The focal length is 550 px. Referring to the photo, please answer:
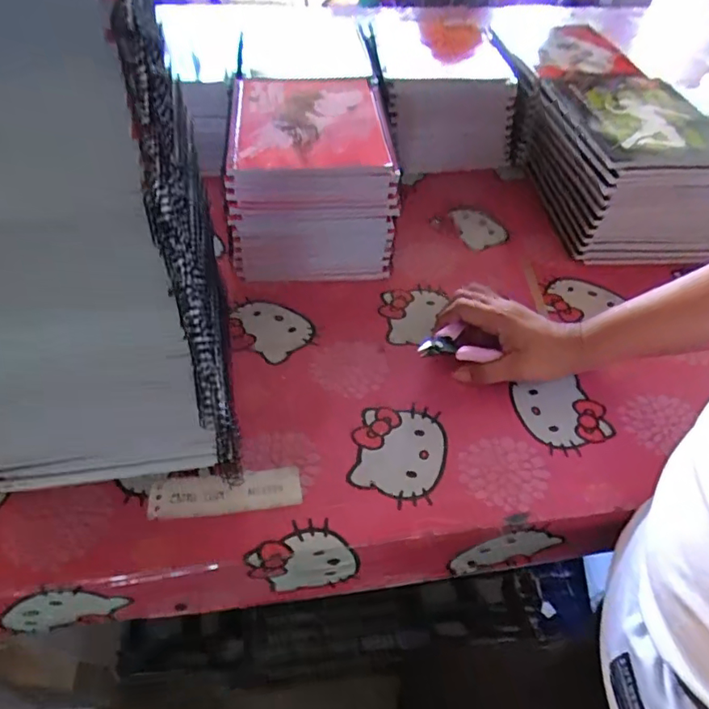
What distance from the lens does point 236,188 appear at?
493mm

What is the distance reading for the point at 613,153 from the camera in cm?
52.9

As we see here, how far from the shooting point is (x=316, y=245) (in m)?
0.54

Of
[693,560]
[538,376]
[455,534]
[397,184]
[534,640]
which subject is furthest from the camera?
[534,640]

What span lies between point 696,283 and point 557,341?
10.8 centimetres

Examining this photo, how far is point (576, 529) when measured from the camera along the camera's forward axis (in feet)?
1.35

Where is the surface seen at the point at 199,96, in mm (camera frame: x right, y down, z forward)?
(-167, -277, 589)

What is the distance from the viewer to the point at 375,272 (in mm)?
558

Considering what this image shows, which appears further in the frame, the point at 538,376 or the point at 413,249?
the point at 413,249

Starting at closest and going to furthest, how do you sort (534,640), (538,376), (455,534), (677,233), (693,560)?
(693,560) < (455,534) < (538,376) < (677,233) < (534,640)

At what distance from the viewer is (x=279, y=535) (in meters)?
0.38

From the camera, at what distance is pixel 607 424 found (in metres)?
0.45

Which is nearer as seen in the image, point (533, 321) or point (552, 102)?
point (533, 321)

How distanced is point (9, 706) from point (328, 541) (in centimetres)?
74.1

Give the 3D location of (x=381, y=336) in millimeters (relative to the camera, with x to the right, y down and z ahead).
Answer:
(25, -17, 509)

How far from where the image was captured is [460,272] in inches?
22.91

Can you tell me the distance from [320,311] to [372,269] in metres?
0.07

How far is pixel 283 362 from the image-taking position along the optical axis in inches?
19.10

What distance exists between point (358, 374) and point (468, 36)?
1241 millimetres

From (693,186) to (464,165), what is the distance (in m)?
0.27

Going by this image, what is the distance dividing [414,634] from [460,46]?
52.78 inches

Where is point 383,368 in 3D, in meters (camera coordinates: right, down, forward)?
(0.025, 0.013, 0.488)

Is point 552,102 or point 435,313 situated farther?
point 552,102
